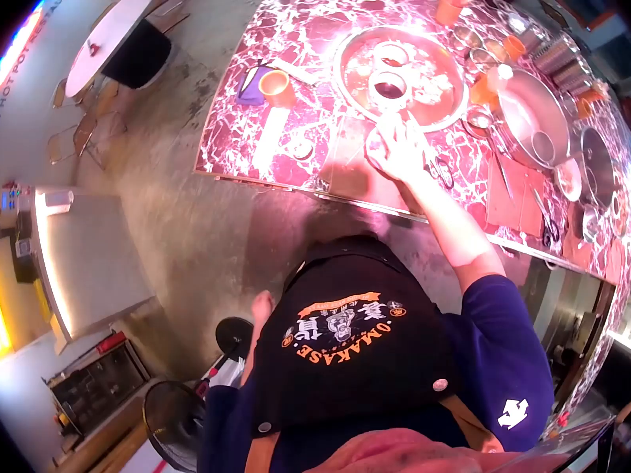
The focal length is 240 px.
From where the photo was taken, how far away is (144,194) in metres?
1.67

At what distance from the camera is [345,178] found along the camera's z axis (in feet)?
2.11

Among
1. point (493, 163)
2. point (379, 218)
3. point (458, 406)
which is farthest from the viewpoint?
point (379, 218)

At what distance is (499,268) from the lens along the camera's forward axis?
30.1 cm

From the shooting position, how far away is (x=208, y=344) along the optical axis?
1.63 meters

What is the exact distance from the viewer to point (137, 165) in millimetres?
1682

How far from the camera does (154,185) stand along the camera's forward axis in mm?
1641

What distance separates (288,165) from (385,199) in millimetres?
287

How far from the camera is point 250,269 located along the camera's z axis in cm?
154.7

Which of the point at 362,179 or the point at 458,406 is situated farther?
the point at 362,179

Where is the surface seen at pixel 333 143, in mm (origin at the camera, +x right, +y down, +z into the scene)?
(49, -260, 642)

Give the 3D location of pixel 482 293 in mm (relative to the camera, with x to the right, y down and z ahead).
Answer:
(235, 80, 276)

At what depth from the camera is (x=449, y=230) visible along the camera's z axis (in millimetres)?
403

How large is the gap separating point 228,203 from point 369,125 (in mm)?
1202

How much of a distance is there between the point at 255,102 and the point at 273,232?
0.93 metres

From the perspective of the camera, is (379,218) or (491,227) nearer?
(491,227)

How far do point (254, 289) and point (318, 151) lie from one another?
1151mm

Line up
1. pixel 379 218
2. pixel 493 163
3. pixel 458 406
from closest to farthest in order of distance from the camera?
pixel 458 406 < pixel 493 163 < pixel 379 218

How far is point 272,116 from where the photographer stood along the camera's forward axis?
656 millimetres

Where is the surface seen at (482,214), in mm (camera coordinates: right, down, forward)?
(500, -70, 600)

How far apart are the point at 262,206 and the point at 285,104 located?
924mm

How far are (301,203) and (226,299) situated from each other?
0.85 metres
